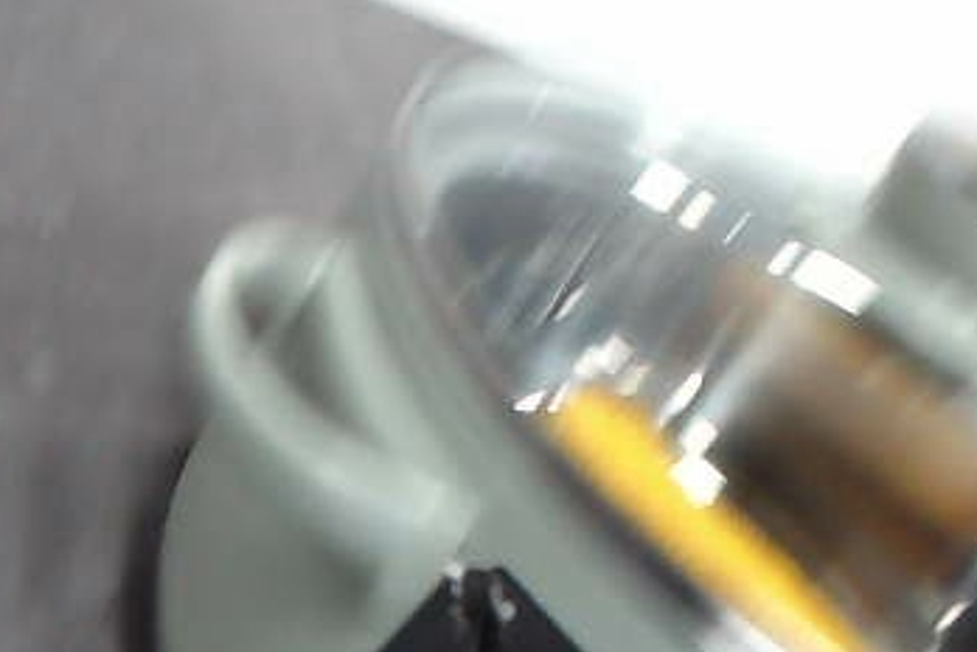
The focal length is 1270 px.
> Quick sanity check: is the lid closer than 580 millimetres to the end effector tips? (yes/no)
yes
